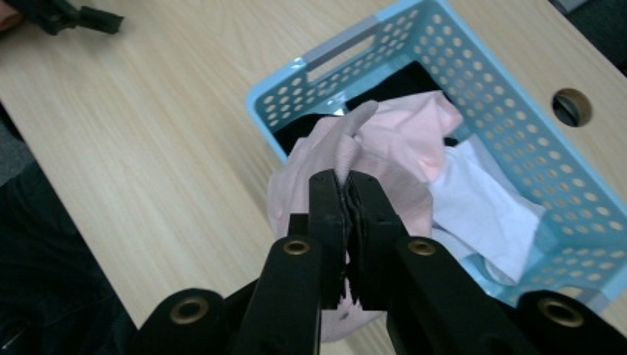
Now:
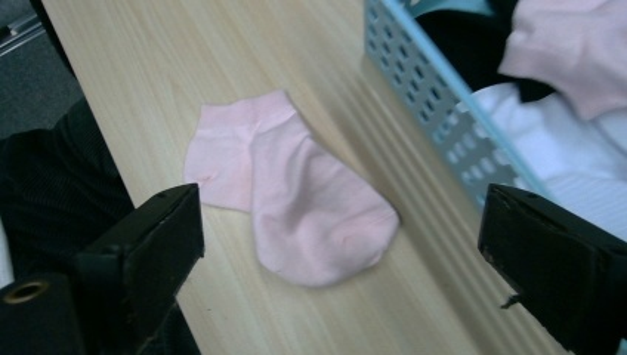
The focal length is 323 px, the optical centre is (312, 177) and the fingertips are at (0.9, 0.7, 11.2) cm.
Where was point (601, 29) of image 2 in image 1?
[397, 140]
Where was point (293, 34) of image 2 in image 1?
[215, 125]
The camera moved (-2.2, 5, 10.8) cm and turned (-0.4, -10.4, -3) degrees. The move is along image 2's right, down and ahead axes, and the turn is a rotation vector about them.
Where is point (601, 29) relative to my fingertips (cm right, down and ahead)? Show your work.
Same point in image 1: (397, 140)
Lens distortion: small
Without the rotation = (397, 140) rotated by (0.4, 10.4, 3) degrees = (466, 142)
Shift in x = 466 - 601 = -135 px
Pixels from centre = 466 - 312 = 154 px
Depth = (focal length * move right - pixels from centre * move ahead) / shift = (323 * (-2.2) - 154 * 10.8) / (-135) = (-710.6 - 1663.2) / (-135) = -2373.8 / (-135) = 17.6 cm
Right of the camera: about 15.9 cm
Down from the camera: about -8.1 cm
Offset = (right, down, depth) - fingertips = (15.9, -8.1, 17.6) - (0.9, 0.7, 11.2) = (15.0, -8.8, 6.4) cm
Would closing now pinch that exact spot? no
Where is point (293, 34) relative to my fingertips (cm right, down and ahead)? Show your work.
Same point in image 1: (215, 125)
Lens distortion: small
Without the rotation = (215, 125) rotated by (0.4, 10.4, 3) degrees = (279, 121)
Shift in y = 121 - 34 = 87 px
Pixels from centre = 121 - 177 = -56 px
Depth = (focal length * move down - pixels from centre * move ahead) / shift = (323 * 5 - (-56) * 10.8) / 87 = (1615 - (-604.8)) / 87 = 2219.8 / 87 = 25.5 cm
Right of the camera = (x - centre x) * depth / focal length = (293 - 312) * 25.5 / 323 = -1.5 cm
Down from the camera = (y - centre y) * depth / focal length = (34 - 177) * 25.5 / 323 = -11.3 cm
Offset = (right, down, depth) - fingertips = (-1.5, -11.3, 25.5) - (0.9, 0.7, 11.2) = (-2.4, -12.0, 14.3) cm
Would closing now pinch that exact spot? no
